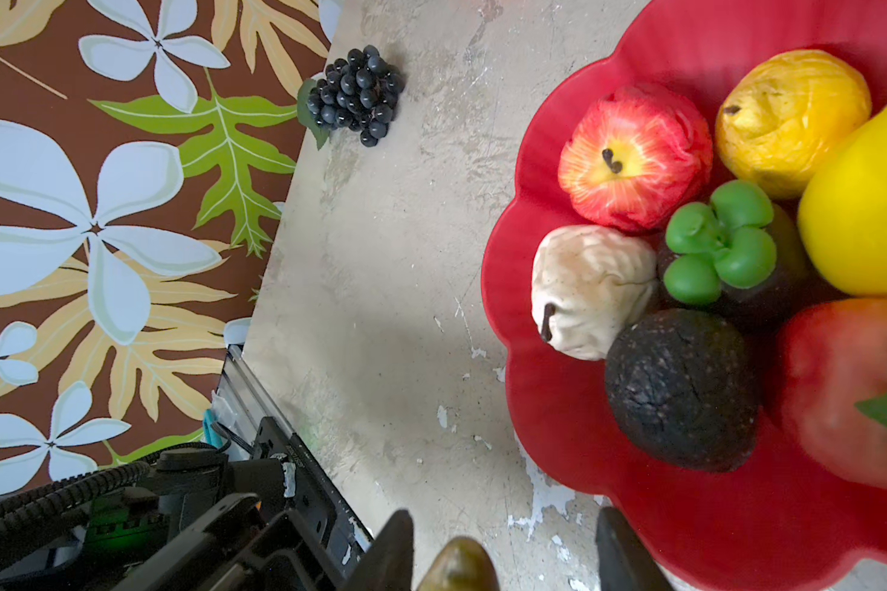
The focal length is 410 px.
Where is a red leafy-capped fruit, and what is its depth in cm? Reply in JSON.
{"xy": [875, 392], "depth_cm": 12.2}
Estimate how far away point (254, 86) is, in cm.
59.5
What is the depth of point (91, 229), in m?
0.509
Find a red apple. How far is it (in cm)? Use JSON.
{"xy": [633, 156], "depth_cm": 18.2}
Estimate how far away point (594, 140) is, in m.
0.189
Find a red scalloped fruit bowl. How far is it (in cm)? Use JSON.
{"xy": [705, 16], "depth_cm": 20.2}
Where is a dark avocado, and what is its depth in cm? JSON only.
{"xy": [684, 389], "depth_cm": 14.3}
